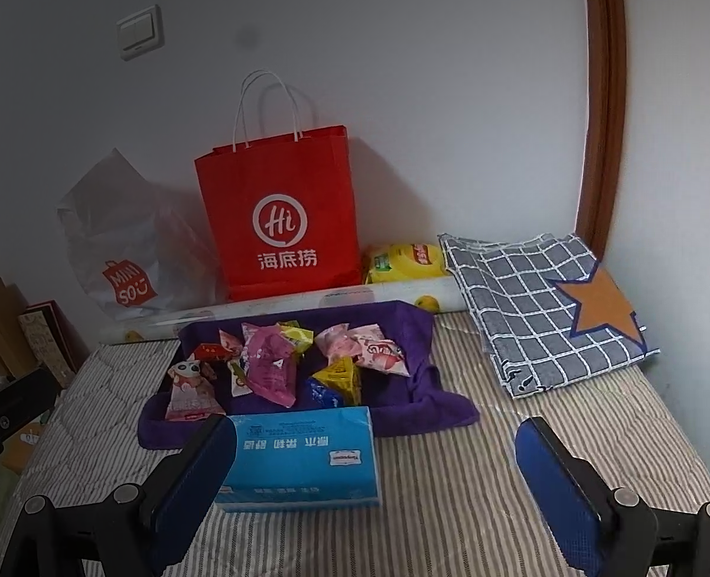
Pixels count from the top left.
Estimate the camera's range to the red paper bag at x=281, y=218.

I'd estimate 52.8 cm.

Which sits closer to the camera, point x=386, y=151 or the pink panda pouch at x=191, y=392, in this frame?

That's the pink panda pouch at x=191, y=392.

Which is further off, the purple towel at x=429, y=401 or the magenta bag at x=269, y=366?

The magenta bag, it's more distant.

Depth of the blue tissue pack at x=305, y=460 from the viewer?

Maybe 28.1 cm.

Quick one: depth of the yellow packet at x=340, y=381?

About 38.2 cm from the camera.

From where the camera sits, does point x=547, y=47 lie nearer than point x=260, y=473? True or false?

false

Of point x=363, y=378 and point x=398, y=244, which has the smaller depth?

point x=363, y=378

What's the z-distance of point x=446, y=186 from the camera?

Point x=446, y=186 sits about 61.7 cm away.

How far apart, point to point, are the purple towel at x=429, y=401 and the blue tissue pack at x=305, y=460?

Looks like 14.2 cm.

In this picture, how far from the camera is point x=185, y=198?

I'd estimate 60.7 cm.

